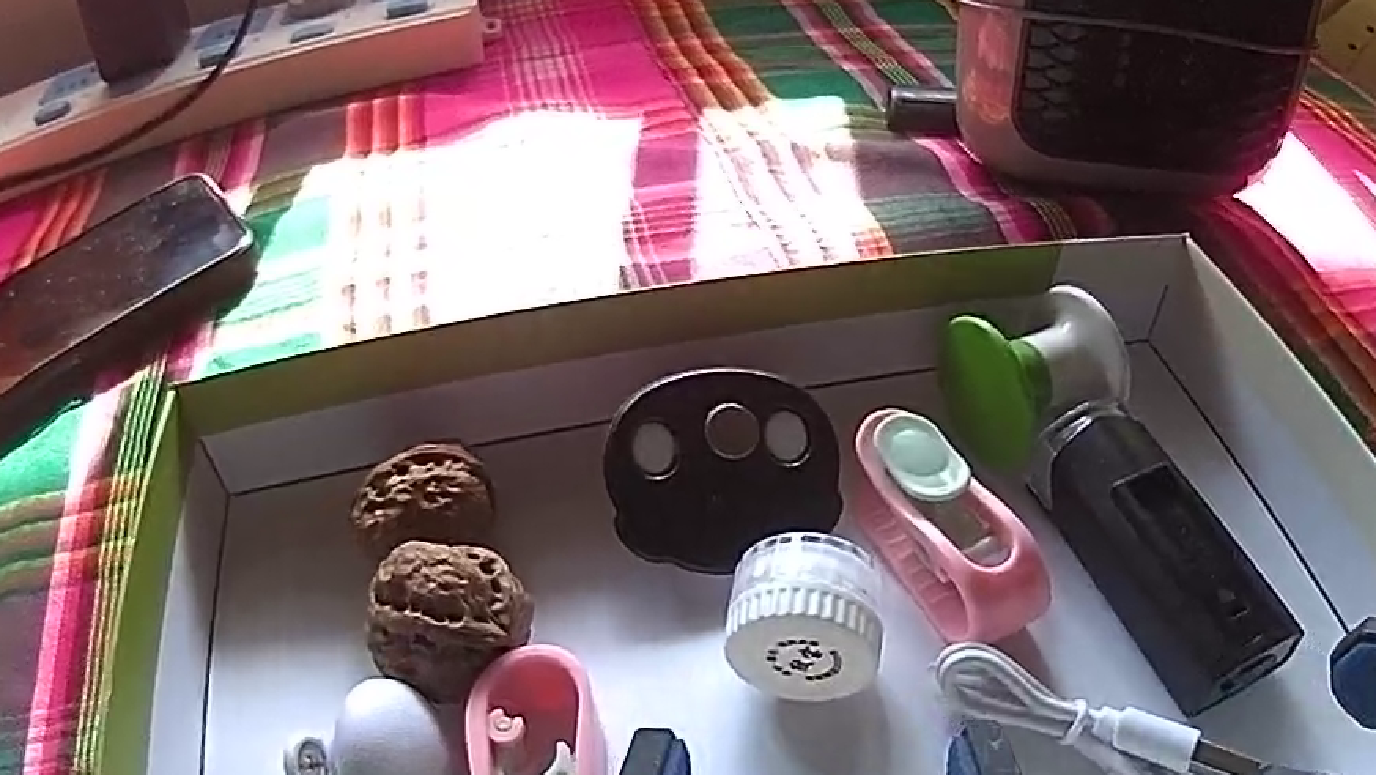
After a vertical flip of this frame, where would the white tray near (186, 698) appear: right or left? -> left
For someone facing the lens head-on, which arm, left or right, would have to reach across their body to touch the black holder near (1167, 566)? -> right
